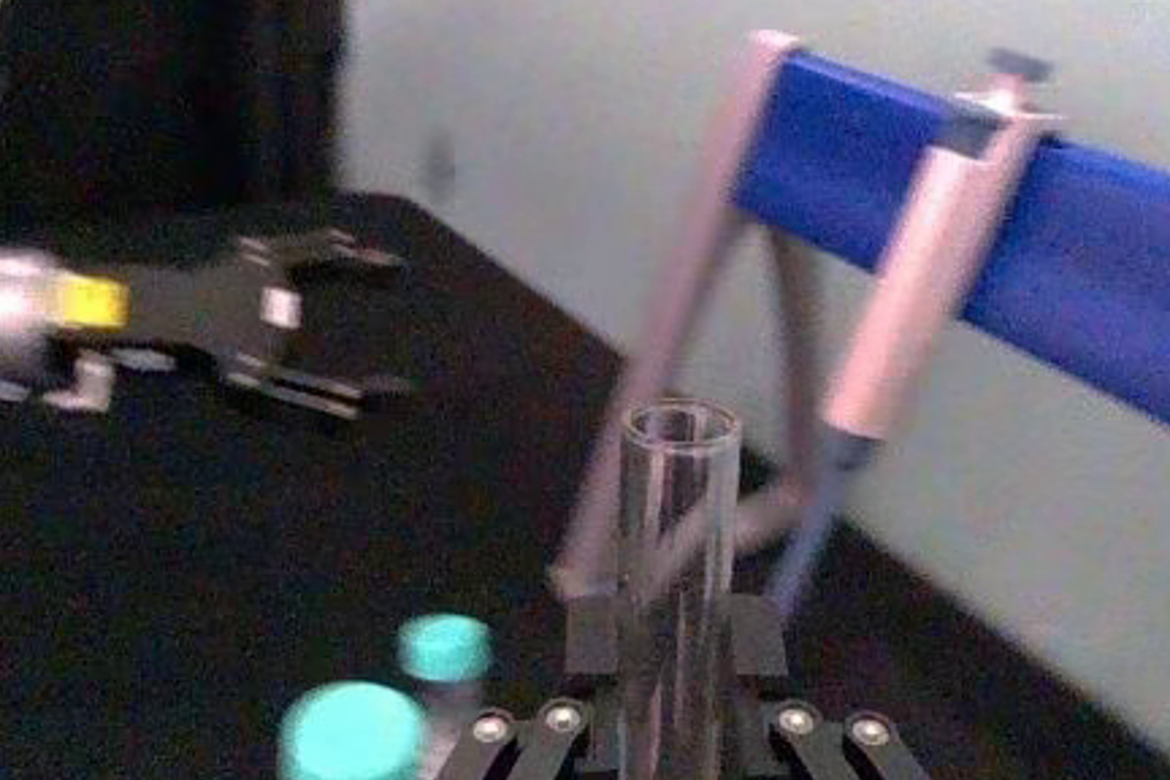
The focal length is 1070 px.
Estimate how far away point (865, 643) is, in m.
0.509
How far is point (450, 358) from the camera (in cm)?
72.4
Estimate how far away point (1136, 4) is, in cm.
42.1
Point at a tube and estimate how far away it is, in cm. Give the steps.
Location: (678, 770)
Opposite edges: (619, 621), (725, 624)
Apparent span = √((725 − 619)² + (624 − 621)²) = 106 px
Actual span ≈ 1.4 cm
Distance from the camera = focal length × actual span ÷ apparent span = 1070 × 1.4 ÷ 106 = 14.1 cm
